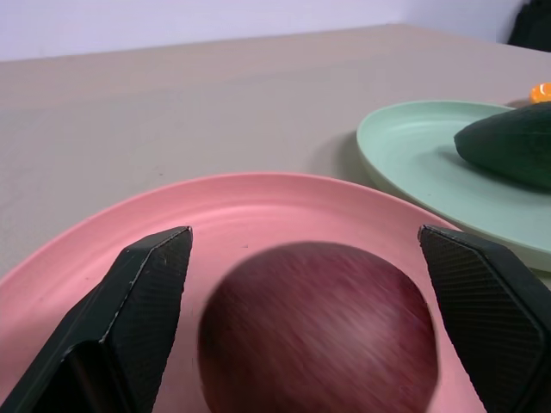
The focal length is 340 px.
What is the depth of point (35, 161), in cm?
23.1
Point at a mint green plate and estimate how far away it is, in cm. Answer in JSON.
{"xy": [411, 161], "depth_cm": 23.7}
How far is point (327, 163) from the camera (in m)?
0.236
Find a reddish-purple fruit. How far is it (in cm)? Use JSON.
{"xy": [316, 327], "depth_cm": 7.2}
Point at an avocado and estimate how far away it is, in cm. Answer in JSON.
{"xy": [508, 144], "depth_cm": 19.8}
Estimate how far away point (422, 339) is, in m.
0.080
